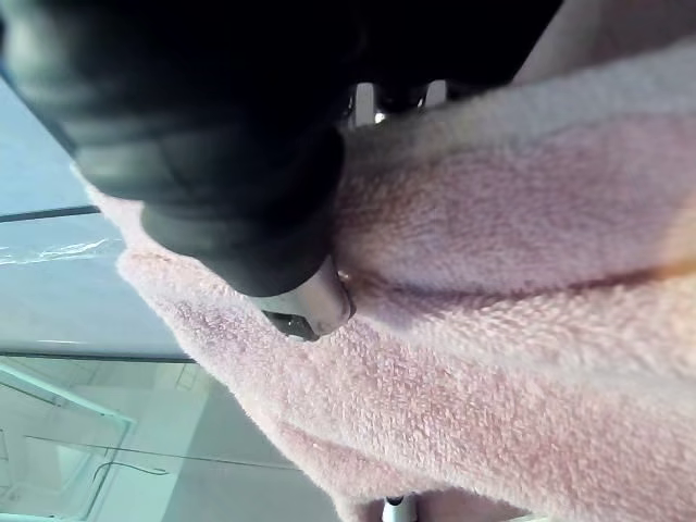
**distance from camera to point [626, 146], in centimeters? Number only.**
7

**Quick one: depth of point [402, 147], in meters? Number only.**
0.09

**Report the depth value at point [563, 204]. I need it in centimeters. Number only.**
8

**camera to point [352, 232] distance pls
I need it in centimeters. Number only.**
9

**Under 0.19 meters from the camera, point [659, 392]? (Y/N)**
Y

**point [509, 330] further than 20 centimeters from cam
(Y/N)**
N

